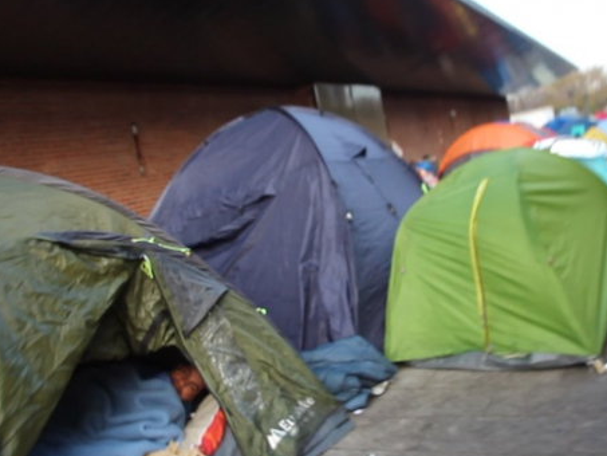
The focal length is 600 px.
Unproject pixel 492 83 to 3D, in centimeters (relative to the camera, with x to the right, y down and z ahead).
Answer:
(786, -599, 2458)

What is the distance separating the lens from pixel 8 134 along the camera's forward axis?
8.22 metres

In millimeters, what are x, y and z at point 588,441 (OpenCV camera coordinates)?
(1474, 1104, 3011)

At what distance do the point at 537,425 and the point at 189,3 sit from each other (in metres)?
7.26

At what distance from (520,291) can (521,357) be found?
44cm

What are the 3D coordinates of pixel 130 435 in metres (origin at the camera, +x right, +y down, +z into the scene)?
(-0.92, 1.11, 3.31)

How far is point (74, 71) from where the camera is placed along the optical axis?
890 cm

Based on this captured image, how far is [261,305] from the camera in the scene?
479cm

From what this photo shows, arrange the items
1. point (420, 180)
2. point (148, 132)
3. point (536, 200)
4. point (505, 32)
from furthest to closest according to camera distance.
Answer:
point (505, 32)
point (148, 132)
point (420, 180)
point (536, 200)

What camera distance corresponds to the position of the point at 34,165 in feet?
27.7

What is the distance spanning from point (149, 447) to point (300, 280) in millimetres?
1782

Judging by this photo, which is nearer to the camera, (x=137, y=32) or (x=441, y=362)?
(x=441, y=362)

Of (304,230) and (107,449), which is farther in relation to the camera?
(304,230)

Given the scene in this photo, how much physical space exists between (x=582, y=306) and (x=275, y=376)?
2.11 meters

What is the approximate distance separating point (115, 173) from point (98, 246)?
22.1 feet

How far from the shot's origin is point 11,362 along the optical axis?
257cm

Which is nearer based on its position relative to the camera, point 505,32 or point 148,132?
point 148,132

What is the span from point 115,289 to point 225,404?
860 millimetres

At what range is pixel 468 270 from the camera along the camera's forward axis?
13.8 ft

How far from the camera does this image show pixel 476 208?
4.30 metres

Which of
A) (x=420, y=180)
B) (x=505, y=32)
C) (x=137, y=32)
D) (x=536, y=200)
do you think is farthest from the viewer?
(x=505, y=32)

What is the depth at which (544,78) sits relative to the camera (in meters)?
26.7

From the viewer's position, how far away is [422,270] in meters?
4.44
